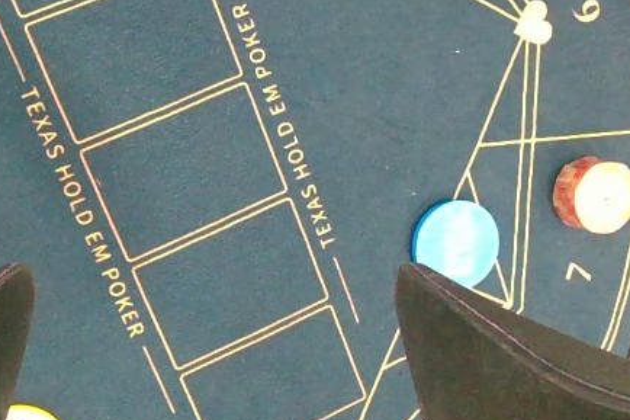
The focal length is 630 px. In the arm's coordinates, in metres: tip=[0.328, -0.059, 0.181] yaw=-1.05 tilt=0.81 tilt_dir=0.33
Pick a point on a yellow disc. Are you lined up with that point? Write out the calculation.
Yellow disc: pixel (606, 195)
Where the gripper would land if lowered vertically: (157, 201)
Offset right in the image ≈ 0.246 m
Offset up in the image ≈ 0.002 m
Image right, in the arm's axes = (cos(yaw), sin(yaw)) = (cos(-1.05), sin(-1.05)) = (0.498, -0.867)
Image up, in the arm's axes = (-sin(yaw), cos(yaw)) = (0.867, 0.498)
Move = offset right × image right + offset up × image up = 0.246 × (0.498, -0.867) + 0.002 × (0.867, 0.498) = (0.124, -0.212) m
Target = tip + move = (0.328, -0.059) + (0.124, -0.212) = (0.452, -0.271) m
Length of the move = √(0.124² + (-0.212)²) = 0.246 m
Lined up (within 0.02 m)? 0.246 ≥ 0.02, so no
